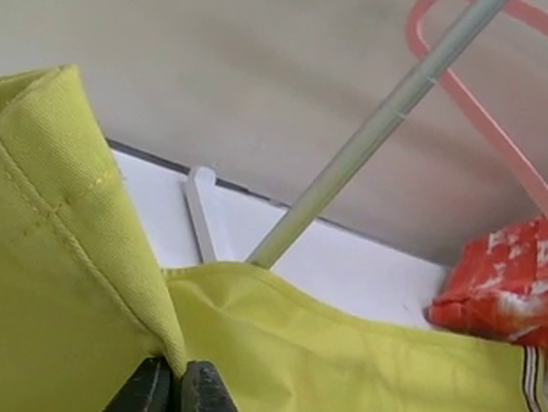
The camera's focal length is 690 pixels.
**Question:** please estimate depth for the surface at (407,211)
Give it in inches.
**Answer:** about 40 in

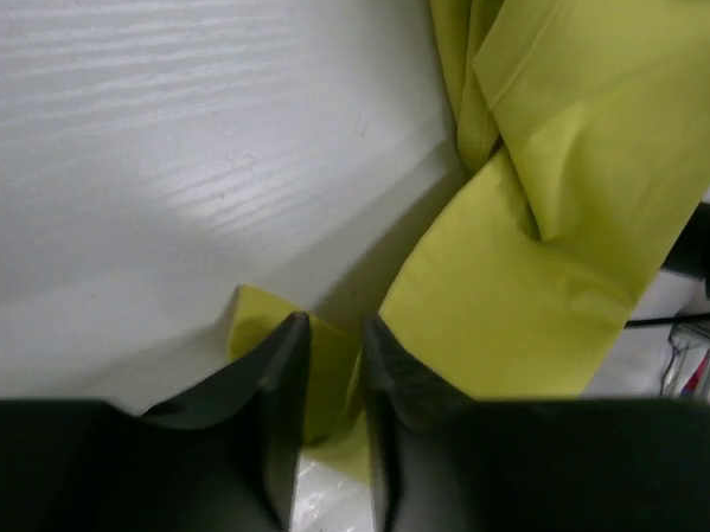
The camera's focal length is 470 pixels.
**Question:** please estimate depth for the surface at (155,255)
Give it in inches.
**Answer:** about 5 in

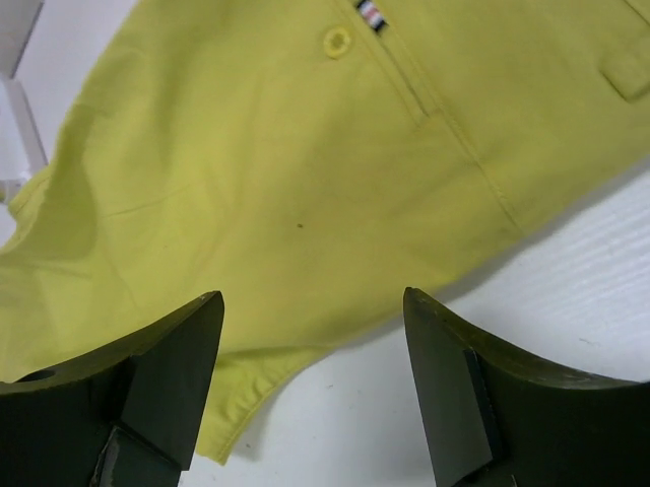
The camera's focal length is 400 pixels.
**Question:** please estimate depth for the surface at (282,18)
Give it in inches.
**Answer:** about 9 in

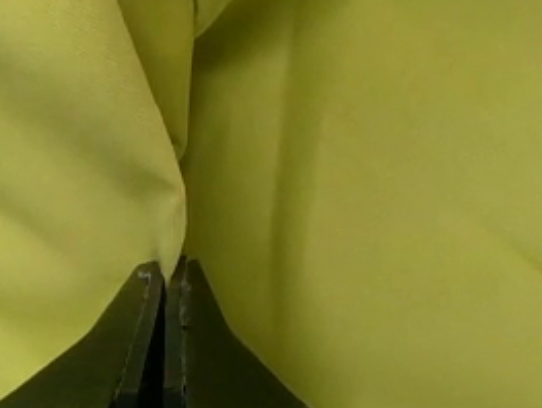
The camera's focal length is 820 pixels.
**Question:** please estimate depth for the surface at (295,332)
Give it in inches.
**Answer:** about 9 in

